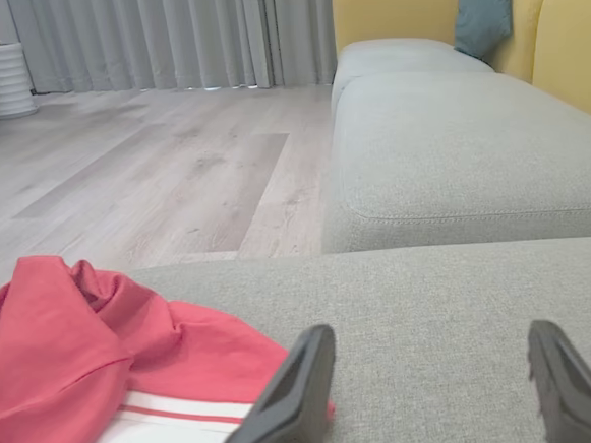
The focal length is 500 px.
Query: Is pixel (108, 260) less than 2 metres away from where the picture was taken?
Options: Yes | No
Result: Yes
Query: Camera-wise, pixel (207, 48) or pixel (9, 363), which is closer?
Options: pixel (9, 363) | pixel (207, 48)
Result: pixel (9, 363)
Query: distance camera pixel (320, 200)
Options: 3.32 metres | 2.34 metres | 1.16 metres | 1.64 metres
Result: 1.64 metres
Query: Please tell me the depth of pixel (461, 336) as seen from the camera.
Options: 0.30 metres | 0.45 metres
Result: 0.30 metres
